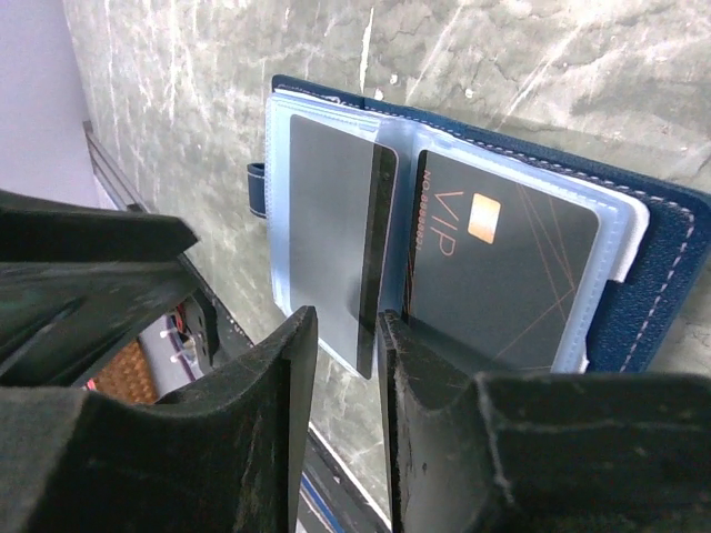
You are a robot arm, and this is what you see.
Measuring horizontal pixel position from the image's left edge, is the dark VIP card @ (500, 278) nearer to that edge than the dark grey card @ (328, 211)?

no

If objects are stored in an array ordered by image column, with index 0 at the left, which gets the last index: the dark VIP card @ (500, 278) or the dark grey card @ (328, 211)?

the dark VIP card

If the holder @ (667, 278) must leave the photo by the nearest side, which way does it travel, left or right?

right

